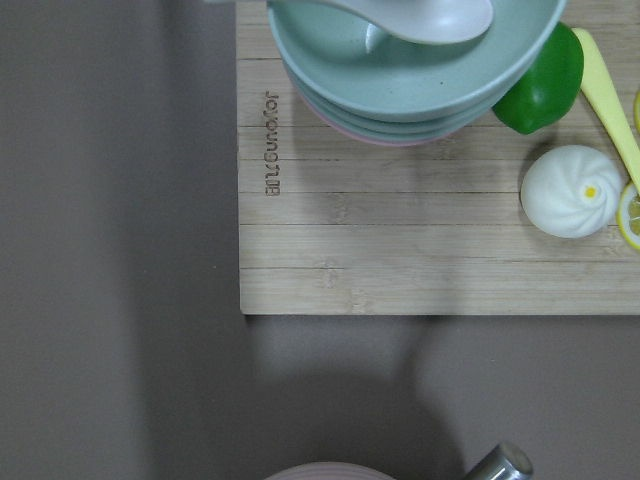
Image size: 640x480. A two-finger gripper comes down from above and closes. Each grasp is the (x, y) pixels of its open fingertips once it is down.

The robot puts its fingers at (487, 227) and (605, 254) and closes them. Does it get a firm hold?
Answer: No

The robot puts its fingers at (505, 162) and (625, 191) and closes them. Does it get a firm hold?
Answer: Yes

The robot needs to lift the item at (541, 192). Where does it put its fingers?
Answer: [[557, 251], [565, 130]]

